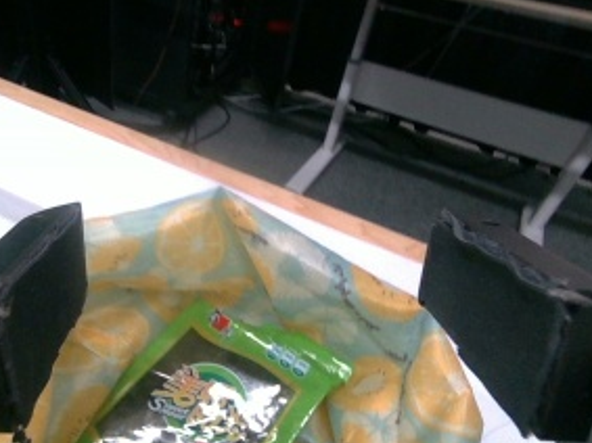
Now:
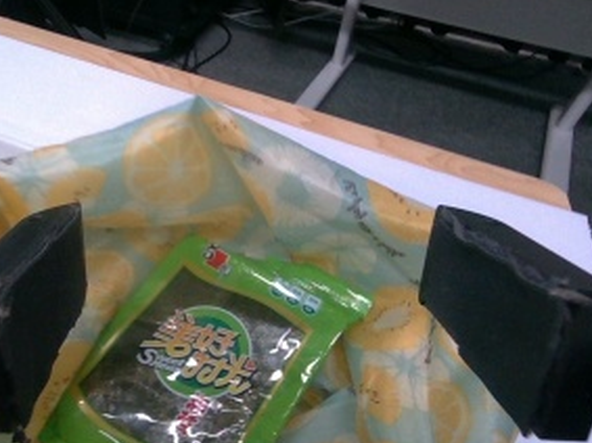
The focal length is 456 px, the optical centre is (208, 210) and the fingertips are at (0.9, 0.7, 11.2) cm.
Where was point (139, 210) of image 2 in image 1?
[162, 274]
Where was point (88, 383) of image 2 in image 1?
[104, 424]
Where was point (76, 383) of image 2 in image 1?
[94, 423]
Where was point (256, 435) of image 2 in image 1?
out of view
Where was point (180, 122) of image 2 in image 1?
[204, 206]
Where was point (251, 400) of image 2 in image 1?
out of view
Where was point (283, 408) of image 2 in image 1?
out of view
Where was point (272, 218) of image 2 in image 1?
[273, 290]
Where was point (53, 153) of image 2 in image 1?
[103, 224]
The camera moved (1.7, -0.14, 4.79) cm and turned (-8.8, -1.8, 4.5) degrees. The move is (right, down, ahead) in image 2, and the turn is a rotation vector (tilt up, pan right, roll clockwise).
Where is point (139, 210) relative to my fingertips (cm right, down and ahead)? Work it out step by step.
Match in image 1: (162, 274)
Lens distortion: small
With the camera's turn undone = (162, 274) rotated by (8.8, 1.8, -4.5) degrees = (179, 206)
Parallax in x = 179 - 139 = 40 px
Pixels from centre = 179 - 208 = -29 px
Depth = (focal length · move right - pixels from centre · move ahead) / parallax = (456 · 1.7 - (-29) · 4.79) / 40 = (775.2 - (-138.91)) / 40 = 914.11 / 40 = 22.9 cm
Right of the camera = (x - centre x) · depth / focal length = (139 - 208) · 22.9 / 456 = -3.5 cm
Down from the camera = (y - centre y) · depth / focal length = (210 - 210) · 22.9 / 456 = 0.0 cm
Offset = (right, down, depth) - fingertips = (-3.5, 0.0, 22.9) - (0.9, 0.7, 11.2) = (-4.4, -0.7, 11.7) cm
Between the fingers? no
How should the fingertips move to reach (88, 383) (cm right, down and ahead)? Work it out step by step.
Match in image 1: (104, 424)
Lens distortion: small
With the camera's turn undone = (104, 424) rotated by (8.8, 1.8, -4.5) degrees = (138, 349)
Parallax in x = 138 - 88 = 50 px
Pixels from centre = 138 - 208 = -70 px
Depth = (focal length · move right - pixels from centre · move ahead) / parallax = (456 · 1.7 - (-70) · 4.79) / 50 = (775.2 - (-335.3)) / 50 = 1110.5 / 50 = 22.2 cm
Right of the camera = (x - centre x) · depth / focal length = (88 - 208) · 22.2 / 456 = -5.8 cm
Down from the camera = (y - centre y) · depth / focal length = (383 - 210) · 22.2 / 456 = 8.4 cm
Offset = (right, down, depth) - fingertips = (-5.8, 8.4, 22.2) - (0.9, 0.7, 11.2) = (-6.7, 7.7, 11.0) cm
Between the fingers? no
